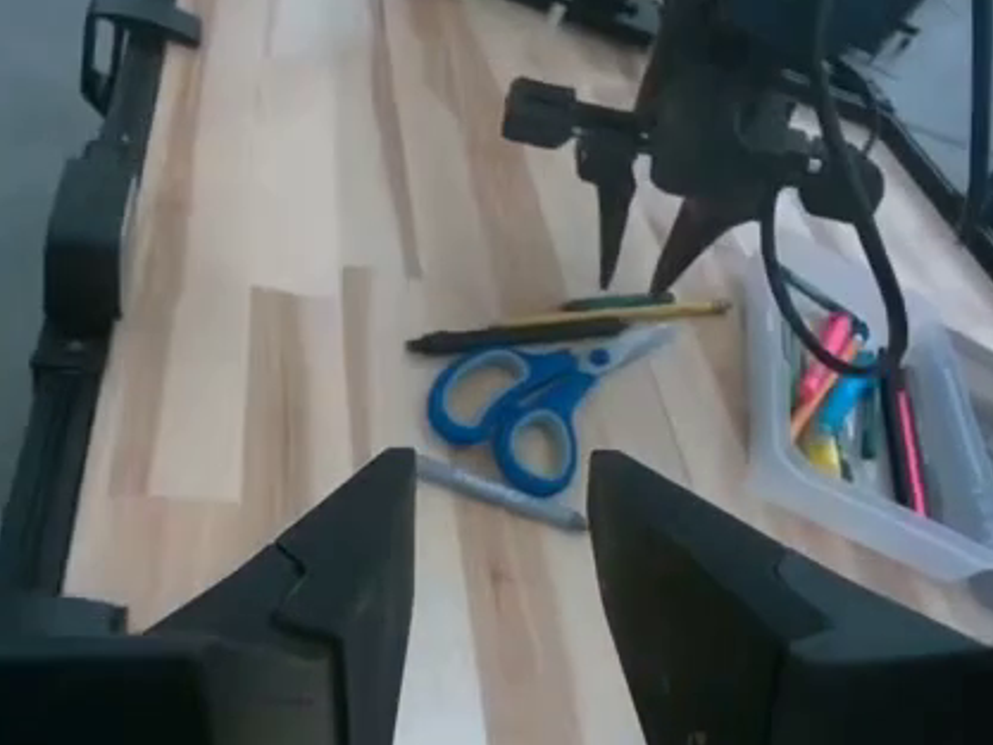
### Relative to the yellow pencil at x=706, y=308, is the camera's pointing error a rightward one?
no

### A hand reaching in from which edge of the photo is more likely to knock the yellow pencil at x=706, y=308, left or right?
right

### If the arm drove the camera straight at either of the grey pen at x=548, y=510 or the yellow pencil at x=706, y=308 at the same speed, which would leave less time to stop before impact?
the grey pen

### Which fits the blank to make this true, farther from or closer to: 'the grey pen at x=548, y=510 is ___ the camera than the yellow pencil at x=706, y=308'?
closer to

